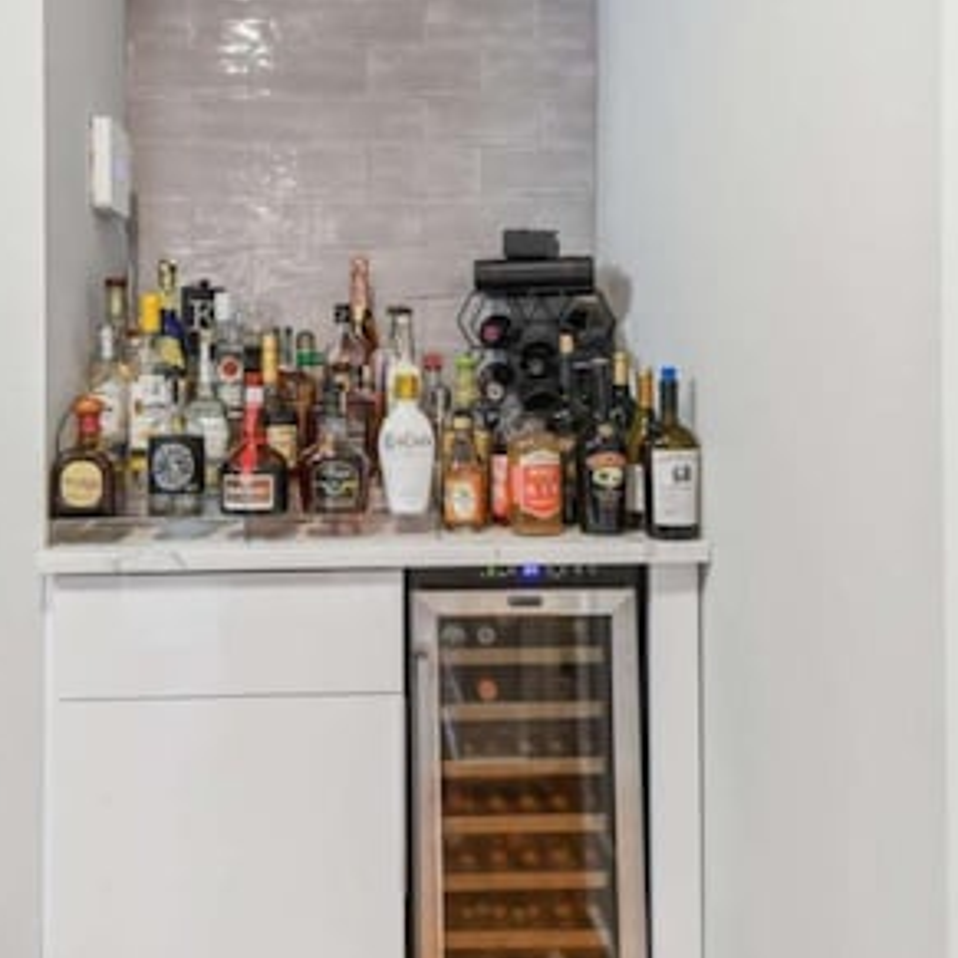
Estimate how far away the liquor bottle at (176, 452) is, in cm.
200.2
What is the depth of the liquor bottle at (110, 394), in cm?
200.2
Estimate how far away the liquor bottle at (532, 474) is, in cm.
181.2
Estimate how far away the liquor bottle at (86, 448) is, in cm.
182.0
